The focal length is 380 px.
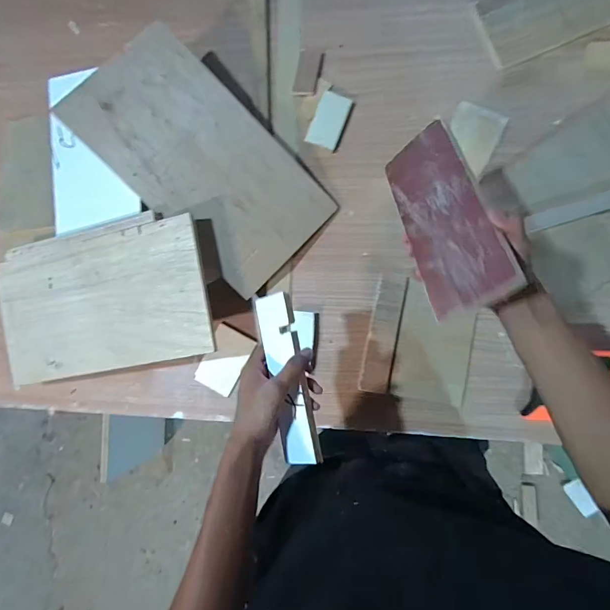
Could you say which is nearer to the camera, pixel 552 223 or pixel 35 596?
pixel 552 223

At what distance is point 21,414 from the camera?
57.79 inches

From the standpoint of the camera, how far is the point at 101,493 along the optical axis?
1438 mm

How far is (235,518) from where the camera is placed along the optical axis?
37.8 centimetres

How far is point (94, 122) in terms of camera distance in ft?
1.978

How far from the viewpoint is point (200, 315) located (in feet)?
1.942

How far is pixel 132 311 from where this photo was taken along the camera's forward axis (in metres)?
0.628

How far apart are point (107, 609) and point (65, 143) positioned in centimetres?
163.1

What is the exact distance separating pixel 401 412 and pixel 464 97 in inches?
22.09

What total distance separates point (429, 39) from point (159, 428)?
1428 millimetres

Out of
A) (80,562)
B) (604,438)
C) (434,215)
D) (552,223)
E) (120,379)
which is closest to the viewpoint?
(604,438)

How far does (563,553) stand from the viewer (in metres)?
0.269

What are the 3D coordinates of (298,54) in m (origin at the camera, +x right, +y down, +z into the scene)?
(-0.012, -0.459, 0.699)

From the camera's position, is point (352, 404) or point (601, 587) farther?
point (352, 404)

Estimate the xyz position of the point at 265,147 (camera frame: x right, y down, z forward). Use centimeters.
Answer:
(-6.8, -26.6, 64.4)

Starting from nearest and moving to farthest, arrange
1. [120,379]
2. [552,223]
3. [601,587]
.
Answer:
1. [601,587]
2. [552,223]
3. [120,379]

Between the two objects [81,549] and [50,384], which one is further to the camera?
[81,549]

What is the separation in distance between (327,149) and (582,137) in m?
0.419

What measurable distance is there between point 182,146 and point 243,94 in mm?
185

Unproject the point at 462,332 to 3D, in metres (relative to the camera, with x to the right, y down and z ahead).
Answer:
(0.264, 0.047, 0.635)

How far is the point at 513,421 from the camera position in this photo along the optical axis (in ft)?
2.020

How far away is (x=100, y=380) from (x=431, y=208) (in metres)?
0.665

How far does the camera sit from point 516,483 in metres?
1.299
